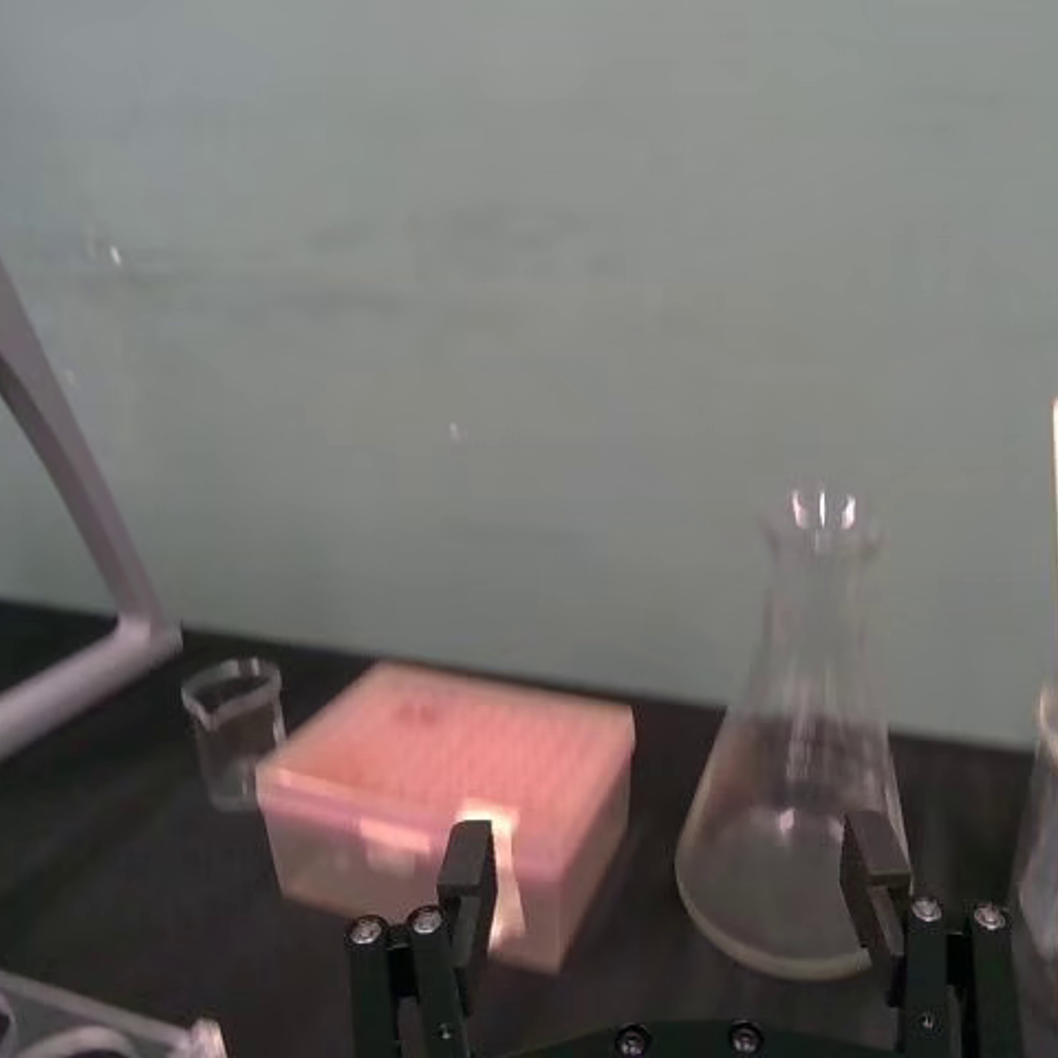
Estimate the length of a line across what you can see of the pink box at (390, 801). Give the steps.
True span ≈ 13.0 cm
Edges: (259, 777), (617, 844)
Span in pixels = √((617 − 259)² + (844 − 777)²) = 364 px
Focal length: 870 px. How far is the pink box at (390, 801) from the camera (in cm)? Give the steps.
Depth = focal length × true span ÷ span in pixels = 870 × 13.0 ÷ 364 = 31.1 cm
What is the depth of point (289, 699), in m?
0.443
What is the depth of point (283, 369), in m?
0.743
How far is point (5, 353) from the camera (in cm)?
37.8
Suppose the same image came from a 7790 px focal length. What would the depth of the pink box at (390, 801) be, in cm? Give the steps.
Depth = focal length × true span ÷ span in pixels = 7790 × 13.0 ÷ 364 = 278.2 cm
